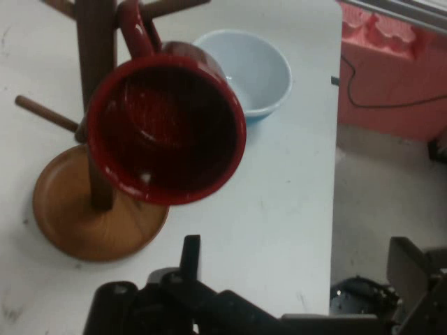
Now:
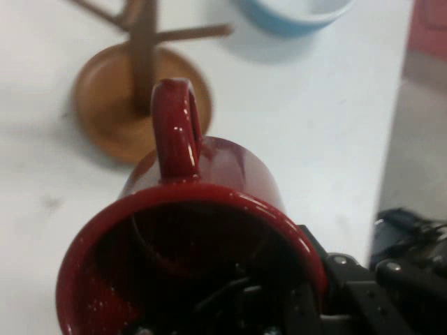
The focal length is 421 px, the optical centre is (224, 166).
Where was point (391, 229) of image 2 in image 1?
[351, 298]
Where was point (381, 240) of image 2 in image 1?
[344, 310]
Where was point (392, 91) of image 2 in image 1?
[332, 170]
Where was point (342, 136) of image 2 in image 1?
[293, 215]
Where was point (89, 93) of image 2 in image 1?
[49, 197]
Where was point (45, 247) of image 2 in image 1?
out of view
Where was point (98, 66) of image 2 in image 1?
[58, 170]
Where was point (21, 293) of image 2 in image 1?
out of view
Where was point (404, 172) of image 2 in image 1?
[356, 239]
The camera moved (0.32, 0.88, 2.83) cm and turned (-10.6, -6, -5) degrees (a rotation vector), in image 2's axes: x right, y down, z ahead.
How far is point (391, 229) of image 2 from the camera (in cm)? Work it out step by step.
Same point in image 1: (351, 298)
Lens distortion: small
Corrected for the turn = (351, 298) rotated by (10.6, 6, 5) degrees = (386, 232)
Shift in x = 386 - 391 = -5 px, too small to triangulate
Estimated depth ≈ 93.6 cm
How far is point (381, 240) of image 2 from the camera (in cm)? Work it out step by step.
Same point in image 1: (344, 310)
Lens distortion: small
Corrected for the turn = (344, 310) rotated by (10.6, 6, 5) degrees = (377, 242)
Shift in x = 377 - 381 = -4 px, too small to triangulate
Estimated depth ≈ 92.9 cm
